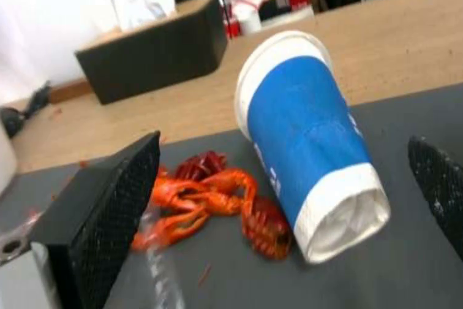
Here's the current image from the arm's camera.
Operator: Figure out the length of the black tissue box at 152,50.
Robot: About 0.24 meters.
Operator: How far away from the viewer does the blue paper cup at 309,146 sit?
Robot: About 0.19 meters.
Operator: Give me the depth of the black tissue box at 152,50.
Robot: About 0.47 meters.
Operator: How far from the blue paper cup at 309,146 is the black tissue box at 152,50?
Robot: About 0.35 meters.
